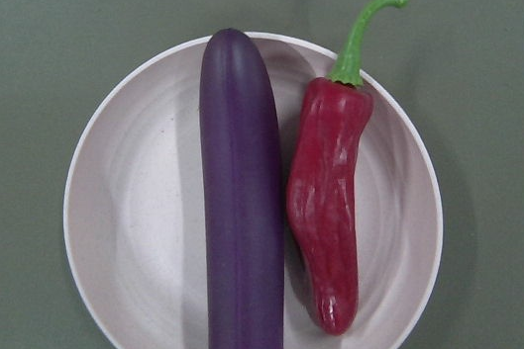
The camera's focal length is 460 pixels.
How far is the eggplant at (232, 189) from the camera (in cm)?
22.7
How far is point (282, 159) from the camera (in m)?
0.260
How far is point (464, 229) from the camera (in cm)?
25.3
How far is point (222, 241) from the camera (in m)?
0.221
